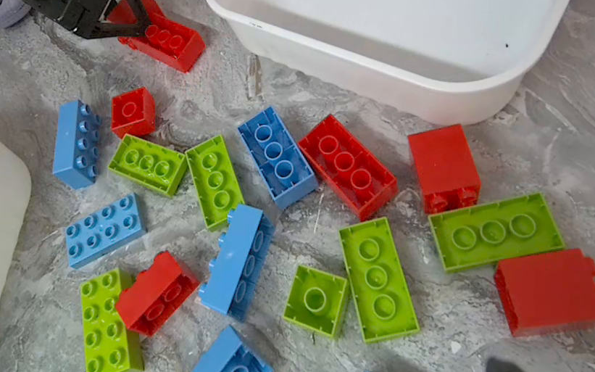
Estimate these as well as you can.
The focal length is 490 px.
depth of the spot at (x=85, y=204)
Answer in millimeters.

From the lens, the spot at (x=85, y=204) is about 391mm away.

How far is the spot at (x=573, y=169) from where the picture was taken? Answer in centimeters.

The spot at (x=573, y=169) appears at a camera distance of 31.9cm.

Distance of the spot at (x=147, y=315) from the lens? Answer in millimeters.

From the lens, the spot at (x=147, y=315) is about 322mm away.

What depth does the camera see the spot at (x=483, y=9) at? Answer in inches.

The distance from the camera to the spot at (x=483, y=9) is 14.5in.

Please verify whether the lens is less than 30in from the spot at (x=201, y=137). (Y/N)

Y

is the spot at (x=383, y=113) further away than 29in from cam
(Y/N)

N

